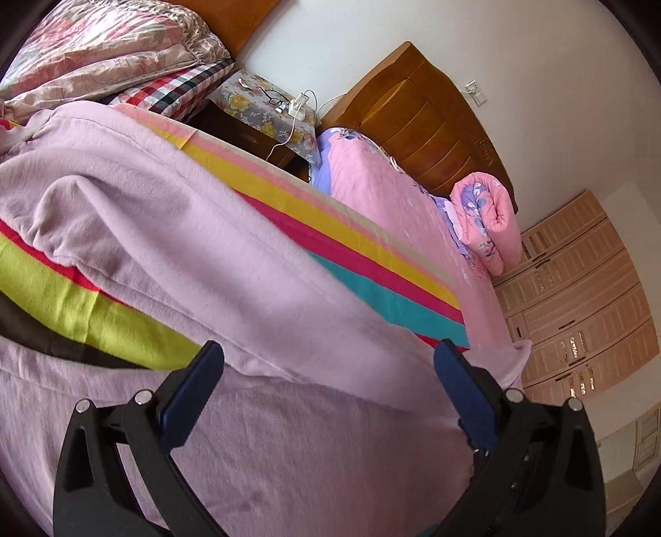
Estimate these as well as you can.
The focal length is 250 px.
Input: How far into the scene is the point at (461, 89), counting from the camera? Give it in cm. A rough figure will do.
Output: 107 cm.
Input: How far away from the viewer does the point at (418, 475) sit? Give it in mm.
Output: 236 mm.
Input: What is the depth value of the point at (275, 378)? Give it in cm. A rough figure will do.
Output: 20 cm.
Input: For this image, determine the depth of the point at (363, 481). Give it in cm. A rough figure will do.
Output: 19 cm.
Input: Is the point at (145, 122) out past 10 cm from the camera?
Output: Yes.
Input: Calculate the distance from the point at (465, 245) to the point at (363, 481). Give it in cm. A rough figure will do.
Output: 142 cm.
